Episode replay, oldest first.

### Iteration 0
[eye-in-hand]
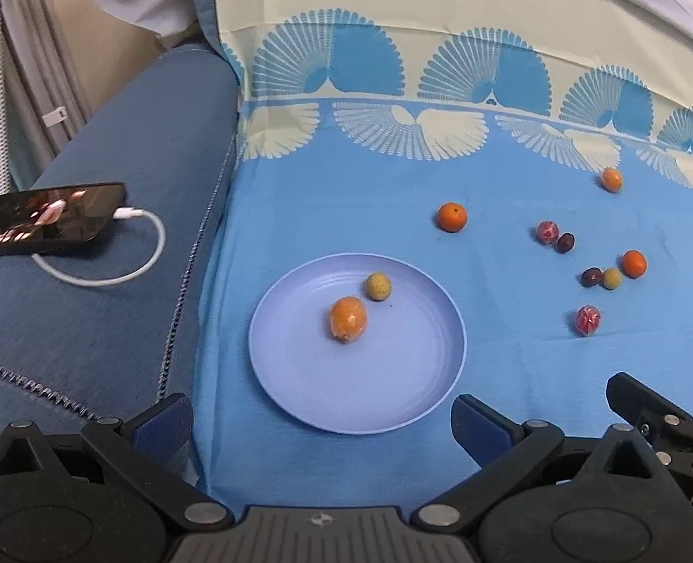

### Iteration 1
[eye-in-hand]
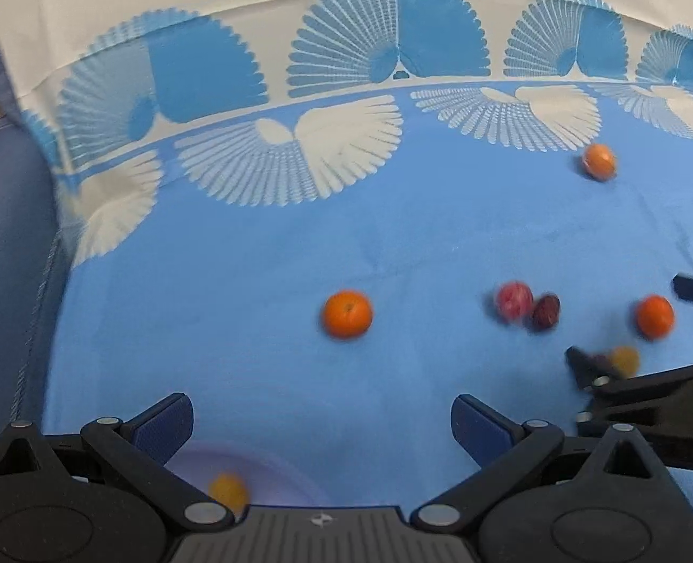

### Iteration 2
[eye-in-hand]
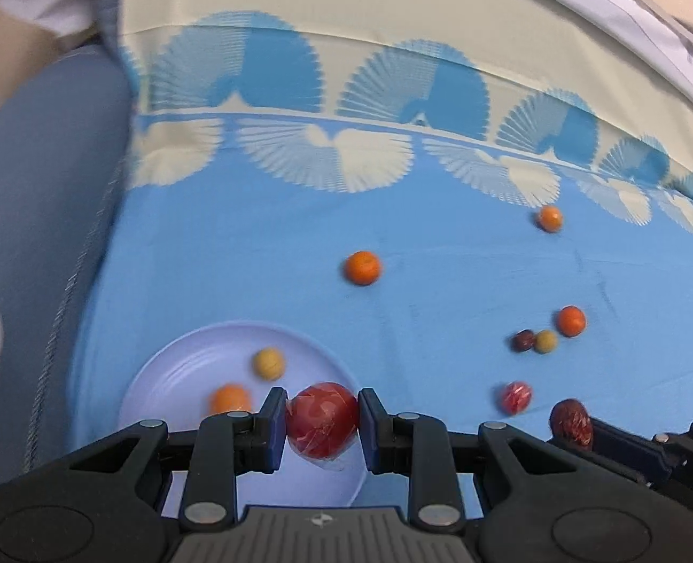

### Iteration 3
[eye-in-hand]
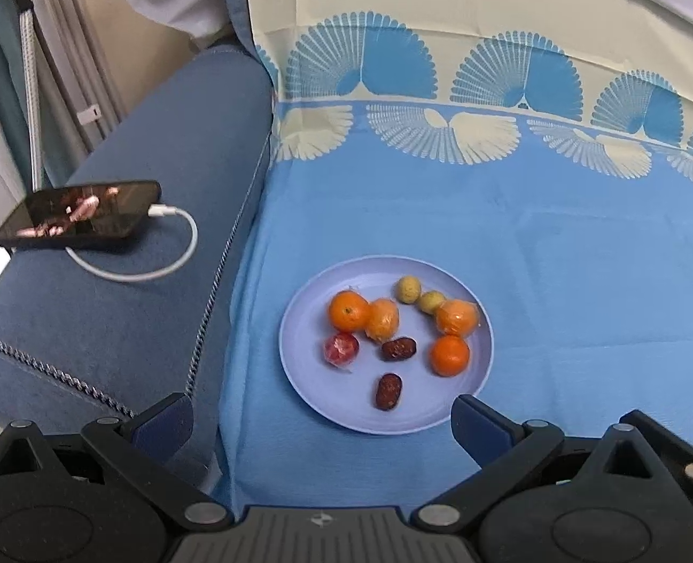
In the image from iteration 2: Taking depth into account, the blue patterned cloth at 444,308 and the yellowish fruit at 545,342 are 12.7cm apart.
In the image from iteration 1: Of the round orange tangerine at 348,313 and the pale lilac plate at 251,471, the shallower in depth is the pale lilac plate.
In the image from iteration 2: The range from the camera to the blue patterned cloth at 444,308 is 44.0cm.
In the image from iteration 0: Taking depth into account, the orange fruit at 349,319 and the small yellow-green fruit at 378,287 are 5.8cm apart.
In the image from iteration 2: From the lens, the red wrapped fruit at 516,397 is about 35.0cm away.
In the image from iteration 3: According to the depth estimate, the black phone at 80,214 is 27.9cm from the camera.
